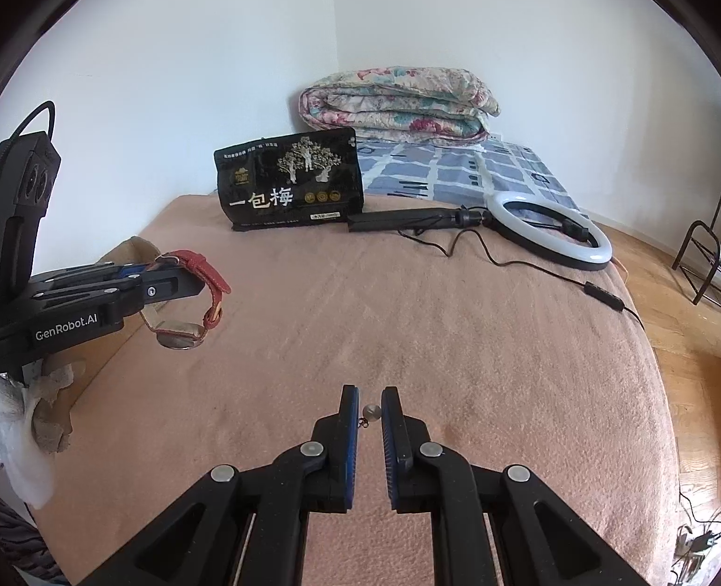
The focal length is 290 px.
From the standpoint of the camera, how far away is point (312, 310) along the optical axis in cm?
30.3

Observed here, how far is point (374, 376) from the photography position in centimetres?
23.7

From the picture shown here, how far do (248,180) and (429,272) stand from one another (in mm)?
317

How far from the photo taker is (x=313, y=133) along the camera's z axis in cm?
36.9

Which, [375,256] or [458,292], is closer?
[458,292]

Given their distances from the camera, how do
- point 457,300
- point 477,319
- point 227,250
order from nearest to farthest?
point 477,319
point 457,300
point 227,250

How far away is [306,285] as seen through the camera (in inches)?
13.23

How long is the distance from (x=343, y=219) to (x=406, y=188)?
0.742ft

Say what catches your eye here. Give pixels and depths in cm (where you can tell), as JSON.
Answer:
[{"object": "bed", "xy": [456, 321], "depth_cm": 28.2}, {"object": "small silver bead charm", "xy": [372, 413], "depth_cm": 11.6}, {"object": "ring light", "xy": [550, 227]}, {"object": "folded floral quilt", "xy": [400, 105], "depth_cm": 89.1}, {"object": "black snack bag", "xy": [290, 180], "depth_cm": 41.9}]

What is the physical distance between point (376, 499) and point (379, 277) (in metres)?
0.241

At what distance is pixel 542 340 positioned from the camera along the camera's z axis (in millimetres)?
252

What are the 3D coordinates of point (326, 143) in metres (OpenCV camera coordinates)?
(-0.051, -0.222, 0.384)

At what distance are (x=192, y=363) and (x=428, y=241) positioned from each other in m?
0.341

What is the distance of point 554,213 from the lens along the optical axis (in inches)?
19.06

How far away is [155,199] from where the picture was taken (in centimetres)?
56.1

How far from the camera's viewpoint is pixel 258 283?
13.63 inches

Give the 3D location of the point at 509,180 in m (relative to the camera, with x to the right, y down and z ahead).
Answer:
(0.412, -0.323, 0.685)

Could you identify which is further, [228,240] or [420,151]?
[420,151]
